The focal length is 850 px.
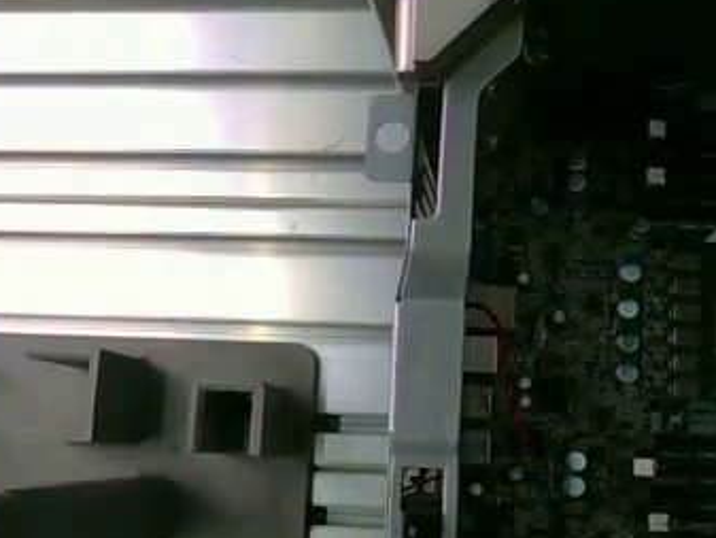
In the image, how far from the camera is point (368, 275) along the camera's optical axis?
36.6cm

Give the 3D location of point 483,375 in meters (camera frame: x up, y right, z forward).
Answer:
(-0.041, 0.049, 0.322)

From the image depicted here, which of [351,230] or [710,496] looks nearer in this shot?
[710,496]

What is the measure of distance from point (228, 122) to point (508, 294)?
160 millimetres

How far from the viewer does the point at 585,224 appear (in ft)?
1.124

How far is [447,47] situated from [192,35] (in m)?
0.223

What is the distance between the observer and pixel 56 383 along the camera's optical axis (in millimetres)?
384

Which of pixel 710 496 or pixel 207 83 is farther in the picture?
pixel 207 83

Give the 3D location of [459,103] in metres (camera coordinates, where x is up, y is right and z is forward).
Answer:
(0.044, 0.027, 0.225)

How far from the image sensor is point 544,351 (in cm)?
33.6

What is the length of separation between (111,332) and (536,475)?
0.199m

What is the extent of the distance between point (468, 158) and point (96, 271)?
23.0 cm

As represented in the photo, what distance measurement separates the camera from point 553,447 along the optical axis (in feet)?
1.074

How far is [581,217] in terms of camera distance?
0.343m

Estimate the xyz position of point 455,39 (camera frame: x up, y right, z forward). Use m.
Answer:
(0.058, 0.025, 0.217)

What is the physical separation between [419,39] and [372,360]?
0.564 feet

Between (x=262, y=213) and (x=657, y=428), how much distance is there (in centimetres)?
19.3

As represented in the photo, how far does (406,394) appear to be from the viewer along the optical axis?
0.195m

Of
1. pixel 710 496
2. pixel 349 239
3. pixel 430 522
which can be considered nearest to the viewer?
pixel 430 522

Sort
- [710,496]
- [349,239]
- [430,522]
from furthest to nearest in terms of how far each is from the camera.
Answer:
[349,239] > [710,496] > [430,522]

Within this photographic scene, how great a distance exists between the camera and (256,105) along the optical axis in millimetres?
395

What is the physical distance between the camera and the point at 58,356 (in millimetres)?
358

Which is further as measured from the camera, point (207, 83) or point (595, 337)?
point (207, 83)
